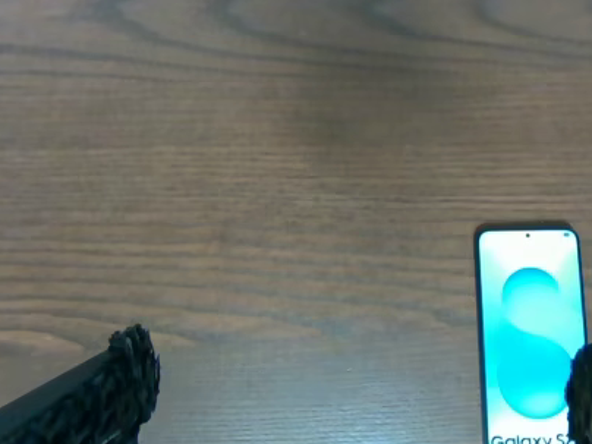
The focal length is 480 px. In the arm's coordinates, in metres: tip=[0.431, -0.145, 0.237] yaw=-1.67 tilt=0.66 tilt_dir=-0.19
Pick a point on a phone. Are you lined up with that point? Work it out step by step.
Phone: pixel (529, 280)
Where the gripper would land if lowered straight down: (335, 324)
Gap right in the image ≈ 0.136 m
Gap up in the image ≈ 0.031 m
Image right, in the arm's axes = (cos(yaw), sin(yaw)) = (cos(-1.67), sin(-1.67)) = (-0.099, -0.995)
Image up, in the arm's axes = (-sin(yaw), cos(yaw)) = (0.995, -0.099)
Move = gap right · image right + gap up · image up = 0.136 · (-0.099, -0.995) + 0.031 · (0.995, -0.099) = (0.017, -0.138) m
New position = tip + move = (0.431, -0.145) + (0.017, -0.138) = (0.448, -0.283) m
Distance to move = √(0.017² + (-0.138)²) = 0.139 m
Lined up (within 0.02 m)? 0.139 ≥ 0.02, so no
